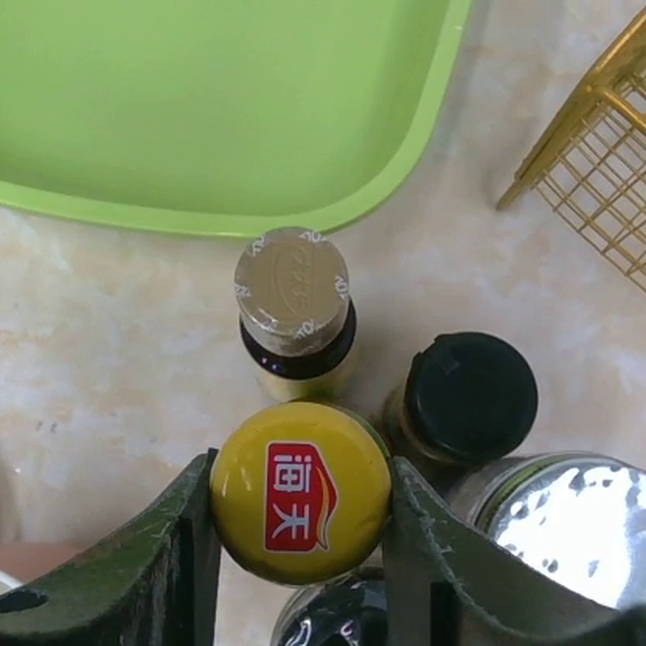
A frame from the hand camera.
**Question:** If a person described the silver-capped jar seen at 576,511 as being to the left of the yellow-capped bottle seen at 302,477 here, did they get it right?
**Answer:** no

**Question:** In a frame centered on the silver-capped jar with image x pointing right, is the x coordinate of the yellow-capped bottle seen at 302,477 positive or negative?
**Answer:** negative

